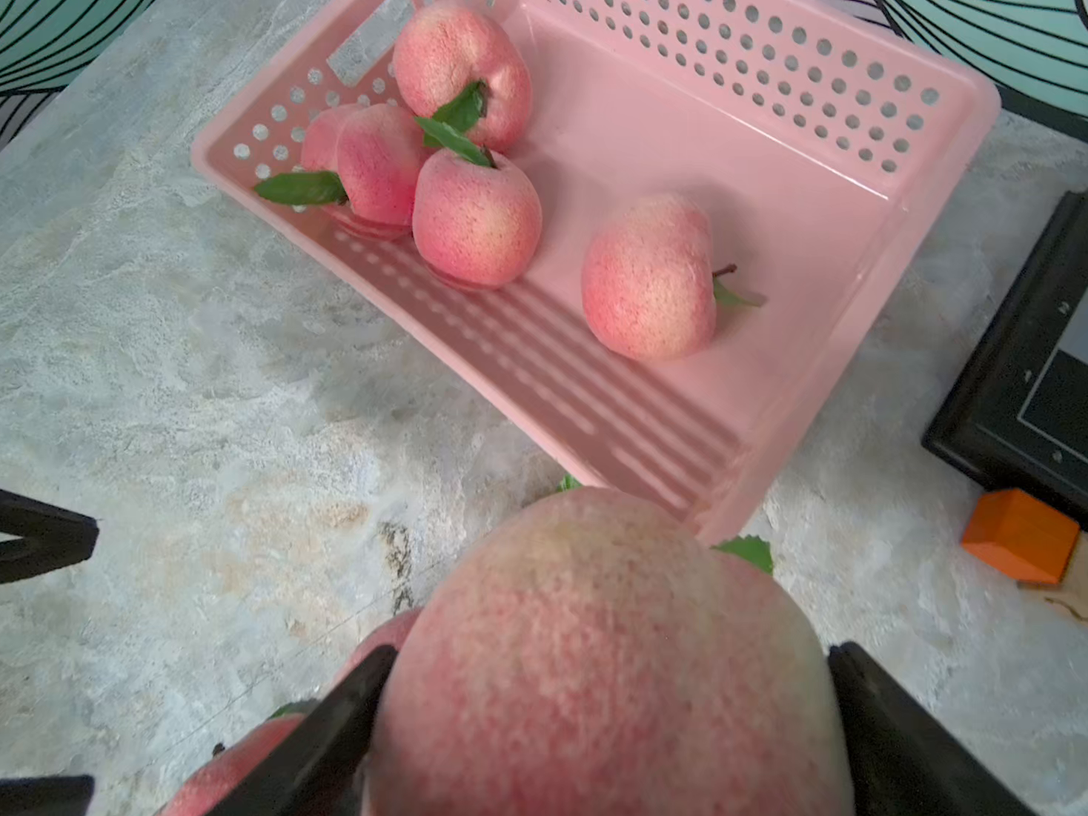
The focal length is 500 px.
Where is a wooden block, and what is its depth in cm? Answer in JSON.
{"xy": [1019, 534], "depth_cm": 22.8}
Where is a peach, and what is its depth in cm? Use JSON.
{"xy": [451, 47], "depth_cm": 28.7}
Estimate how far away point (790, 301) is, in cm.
29.7
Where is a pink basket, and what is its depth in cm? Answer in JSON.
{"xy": [713, 90], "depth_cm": 32.7}
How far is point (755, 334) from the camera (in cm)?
29.4
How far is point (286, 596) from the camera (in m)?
0.29
